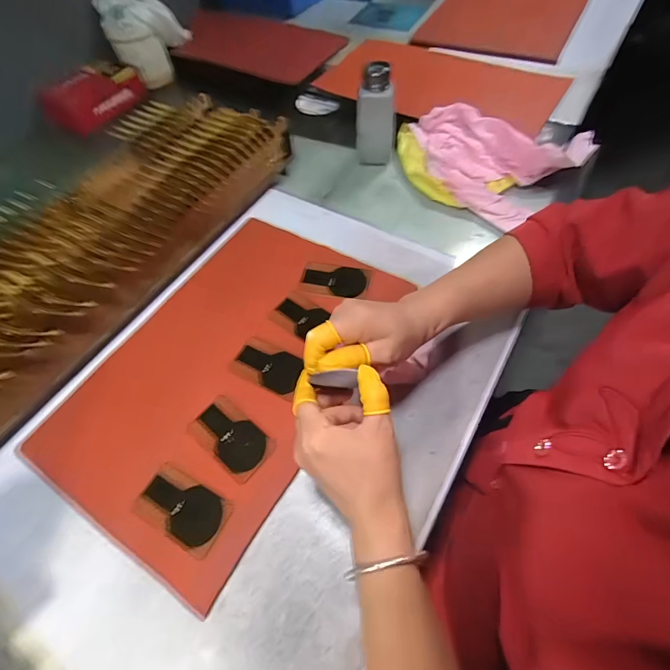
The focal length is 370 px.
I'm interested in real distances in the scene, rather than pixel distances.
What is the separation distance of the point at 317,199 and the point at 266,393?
0.315 meters

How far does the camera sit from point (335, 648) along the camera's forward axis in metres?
0.283

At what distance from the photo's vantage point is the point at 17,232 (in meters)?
0.410

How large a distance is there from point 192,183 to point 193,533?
38.3cm

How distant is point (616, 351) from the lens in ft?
0.766

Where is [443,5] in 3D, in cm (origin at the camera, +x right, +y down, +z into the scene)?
(24.2, -73.7, 82.8)

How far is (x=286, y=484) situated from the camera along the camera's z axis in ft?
1.137

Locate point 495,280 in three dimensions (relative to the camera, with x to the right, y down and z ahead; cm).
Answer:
(14.4, -4.9, 33.4)

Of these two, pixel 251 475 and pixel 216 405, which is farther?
pixel 216 405

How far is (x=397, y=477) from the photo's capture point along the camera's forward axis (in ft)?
0.837

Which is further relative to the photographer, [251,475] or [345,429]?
[251,475]

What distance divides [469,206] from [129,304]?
0.465 m

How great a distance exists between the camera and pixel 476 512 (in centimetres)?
38.2

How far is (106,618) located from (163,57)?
0.963 meters

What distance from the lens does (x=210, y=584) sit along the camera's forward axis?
307 millimetres

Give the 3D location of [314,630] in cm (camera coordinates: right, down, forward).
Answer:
(-1.6, 23.2, 29.0)

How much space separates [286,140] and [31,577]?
22.92 inches

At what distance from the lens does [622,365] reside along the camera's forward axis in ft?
0.727

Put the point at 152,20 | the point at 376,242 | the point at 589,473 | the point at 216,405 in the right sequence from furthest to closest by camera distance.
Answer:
the point at 152,20 → the point at 376,242 → the point at 216,405 → the point at 589,473

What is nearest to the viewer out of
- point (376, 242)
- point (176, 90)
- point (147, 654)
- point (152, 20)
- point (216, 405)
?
point (147, 654)

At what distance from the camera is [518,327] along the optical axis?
413mm

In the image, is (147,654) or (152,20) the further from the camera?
(152,20)

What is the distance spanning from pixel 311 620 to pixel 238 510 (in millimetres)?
105
